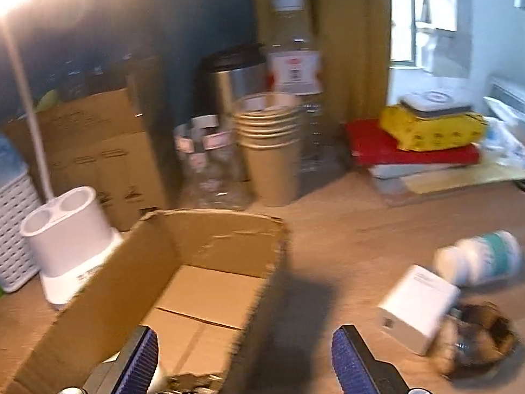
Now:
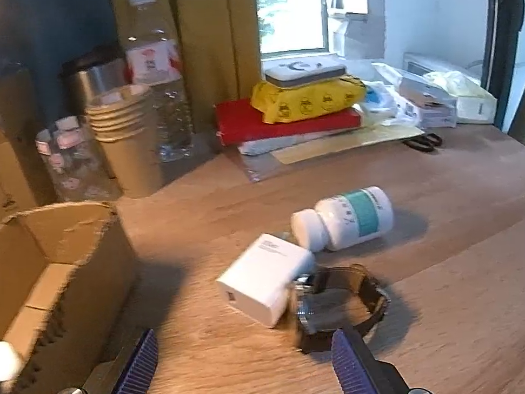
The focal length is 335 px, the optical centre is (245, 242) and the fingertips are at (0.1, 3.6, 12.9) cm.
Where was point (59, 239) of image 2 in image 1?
[203, 244]
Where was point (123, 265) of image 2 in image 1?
[284, 282]
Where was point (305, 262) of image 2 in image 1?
[453, 297]
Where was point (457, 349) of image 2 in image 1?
out of view
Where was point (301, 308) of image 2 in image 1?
[459, 341]
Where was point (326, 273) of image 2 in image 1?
[469, 309]
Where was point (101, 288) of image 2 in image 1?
[271, 306]
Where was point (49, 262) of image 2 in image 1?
[183, 264]
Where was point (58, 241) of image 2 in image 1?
[202, 245]
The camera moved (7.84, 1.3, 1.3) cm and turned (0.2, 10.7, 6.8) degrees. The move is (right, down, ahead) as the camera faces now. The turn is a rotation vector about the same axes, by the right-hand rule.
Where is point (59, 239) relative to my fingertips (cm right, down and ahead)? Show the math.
Match in image 1: (203, 244)
Lens distortion: too large to triangulate
Estimated depth ≈ 27.2 cm
Right of the camera ≈ -16.9 cm
Down from the camera ≈ -0.3 cm
Offset = (right, down, depth) − fingertips = (-16.9, -0.3, 27.2) − (0.1, 3.6, 12.9) = (-17.0, -3.9, 14.3) cm
Between the fingers? no
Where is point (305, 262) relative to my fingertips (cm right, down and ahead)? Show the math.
Match in image 1: (453, 297)
Lens distortion: too large to triangulate
Estimated depth ≈ 23.4 cm
Right of the camera = (x − centre x) × depth ÷ focal length = (305 − 245) × 23.4 ÷ 335 = 4.2 cm
Down from the camera = (y − centre y) × depth ÷ focal length = (262 − 242) × 23.4 ÷ 335 = 1.4 cm
Offset = (right, down, depth) − fingertips = (4.2, 1.4, 23.4) − (0.1, 3.6, 12.9) = (4.1, -2.2, 10.5) cm
Between the fingers? no
